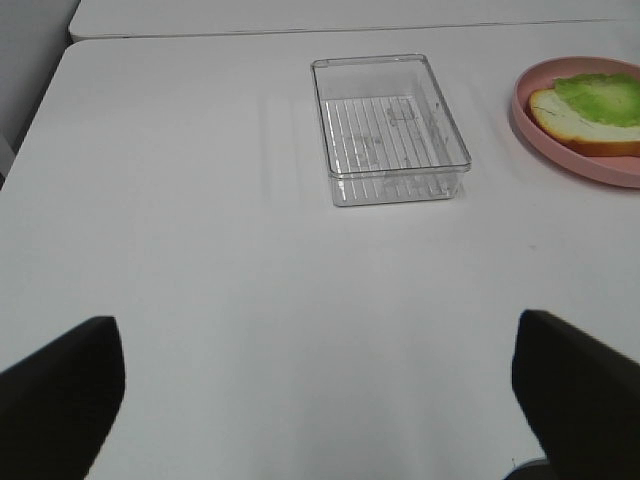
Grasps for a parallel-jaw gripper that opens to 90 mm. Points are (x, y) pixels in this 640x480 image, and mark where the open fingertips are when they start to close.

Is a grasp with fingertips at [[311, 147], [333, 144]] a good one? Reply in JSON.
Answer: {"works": true}

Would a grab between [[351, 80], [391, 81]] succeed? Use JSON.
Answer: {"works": false, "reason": "too_narrow"}

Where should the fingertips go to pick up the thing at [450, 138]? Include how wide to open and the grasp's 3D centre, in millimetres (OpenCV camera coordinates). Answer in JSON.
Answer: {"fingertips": [[413, 125], [457, 117]], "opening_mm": 51, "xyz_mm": [128, -105, 538]}

